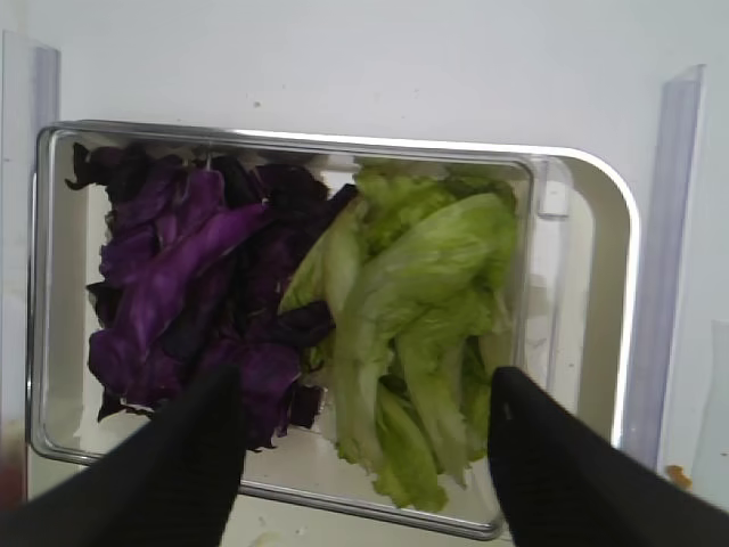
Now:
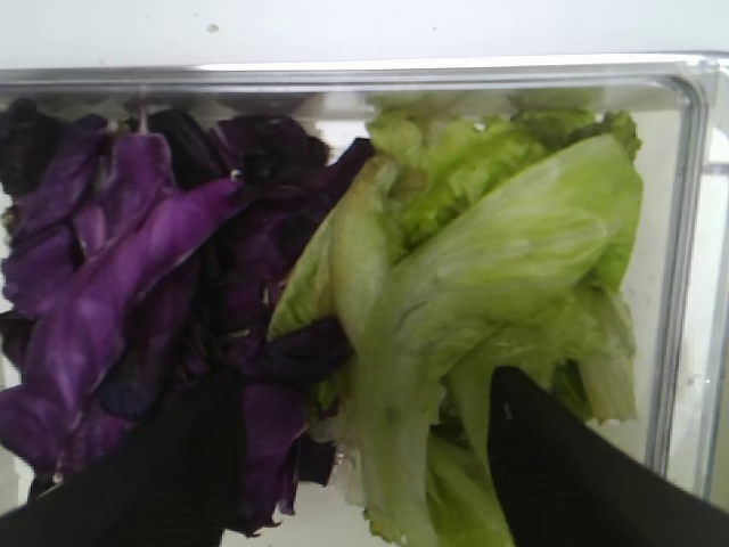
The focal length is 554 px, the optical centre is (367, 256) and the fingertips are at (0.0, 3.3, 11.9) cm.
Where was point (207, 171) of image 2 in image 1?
[246, 197]
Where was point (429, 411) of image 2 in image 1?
[380, 363]
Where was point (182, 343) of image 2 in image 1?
[220, 312]
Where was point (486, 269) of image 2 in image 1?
[415, 267]
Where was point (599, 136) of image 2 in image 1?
[486, 193]
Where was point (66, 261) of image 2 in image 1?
[147, 249]
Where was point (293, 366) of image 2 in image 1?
[293, 332]
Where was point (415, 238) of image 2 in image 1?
[376, 248]
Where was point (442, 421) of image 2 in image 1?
[389, 374]
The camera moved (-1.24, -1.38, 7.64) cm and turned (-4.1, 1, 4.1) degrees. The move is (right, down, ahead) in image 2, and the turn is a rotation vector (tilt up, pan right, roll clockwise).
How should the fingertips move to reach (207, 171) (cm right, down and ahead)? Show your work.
In image 1: (246, 197)
Lens distortion: small
Without the rotation = (246, 197) rotated by (4.1, -1, -4.1) degrees = (229, 166)
Parallax in x = 229 - 207 = 22 px
Pixels from centre = 229 - 367 = -138 px
Depth = (focal length * move right - pixels from centre * move ahead) / parallax = (554 * (-1.24) - (-138) * 7.64) / 22 = (-686.96 - (-1054.32)) / 22 = 367.36 / 22 = 16.7 cm
Right of the camera = (x - centre x) * depth / focal length = (207 - 367) * 16.7 / 554 = -4.8 cm
Down from the camera = (y - centre y) * depth / focal length = (171 - 256) * 16.7 / 554 = -2.6 cm
Offset = (right, down, depth) - fingertips = (-4.8, -2.6, 16.7) - (0.0, 3.3, 11.9) = (-4.8, -5.9, 4.8) cm
Would the fingertips close on that exact spot? no
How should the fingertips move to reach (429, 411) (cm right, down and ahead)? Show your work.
In image 1: (380, 363)
Lens distortion: small
Without the rotation = (380, 363) rotated by (4.1, -1, -4.1) degrees = (376, 322)
Parallax in y = 322 - 411 = -89 px
Pixels from centre = 322 - 256 = 66 px
Depth = (focal length * move down - pixels from centre * move ahead) / parallax = (554 * (-1.38) - 66 * 7.64) / (-89) = (-764.52 - 504.24) / (-89) = -1268.76 / (-89) = 14.3 cm
Right of the camera = (x - centre x) * depth / focal length = (429 - 367) * 14.3 / 554 = 1.6 cm
Down from the camera = (y - centre y) * depth / focal length = (411 - 256) * 14.3 / 554 = 4.0 cm
Offset = (right, down, depth) - fingertips = (1.6, 4.0, 14.3) - (0.0, 3.3, 11.9) = (1.6, 0.7, 2.4) cm
Would the fingertips close on that exact spot? no
